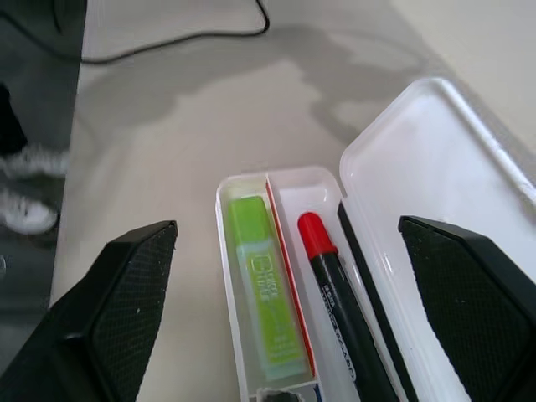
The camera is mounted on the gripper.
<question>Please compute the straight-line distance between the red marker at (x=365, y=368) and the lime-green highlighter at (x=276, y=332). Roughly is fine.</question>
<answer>49 mm</answer>
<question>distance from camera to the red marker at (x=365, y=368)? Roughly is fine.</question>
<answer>171 mm</answer>
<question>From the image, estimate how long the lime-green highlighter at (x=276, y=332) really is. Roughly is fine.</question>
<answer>110 mm</answer>
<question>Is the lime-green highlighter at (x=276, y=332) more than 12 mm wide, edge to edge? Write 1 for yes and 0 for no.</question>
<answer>1</answer>
